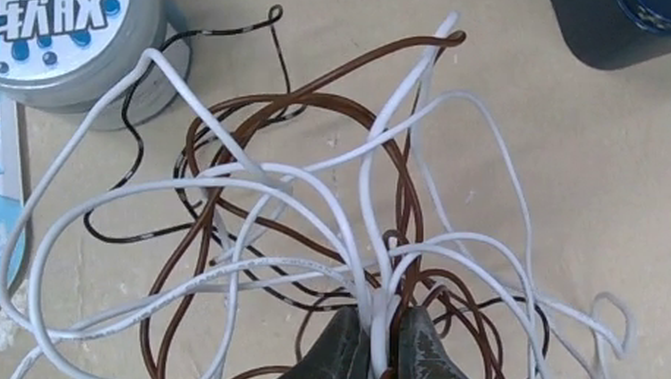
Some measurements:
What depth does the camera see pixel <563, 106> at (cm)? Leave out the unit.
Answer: 26.5
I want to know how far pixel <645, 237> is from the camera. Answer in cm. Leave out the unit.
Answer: 26.2
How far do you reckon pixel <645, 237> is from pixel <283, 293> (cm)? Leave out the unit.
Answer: 15.9
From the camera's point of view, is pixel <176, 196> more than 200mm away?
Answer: yes
